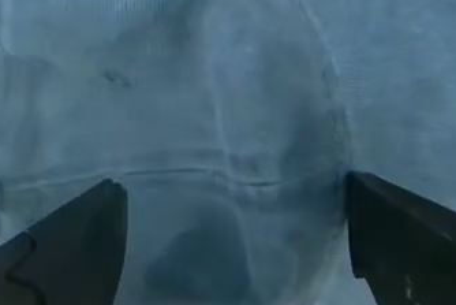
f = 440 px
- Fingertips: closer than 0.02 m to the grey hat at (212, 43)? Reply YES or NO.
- NO
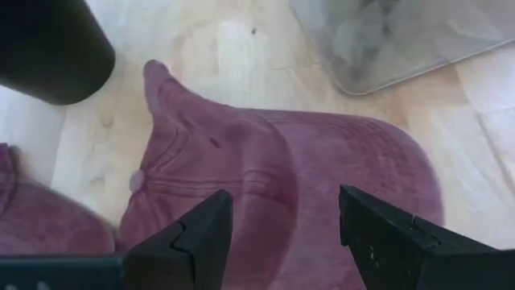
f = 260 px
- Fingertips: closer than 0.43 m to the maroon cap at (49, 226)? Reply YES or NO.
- YES
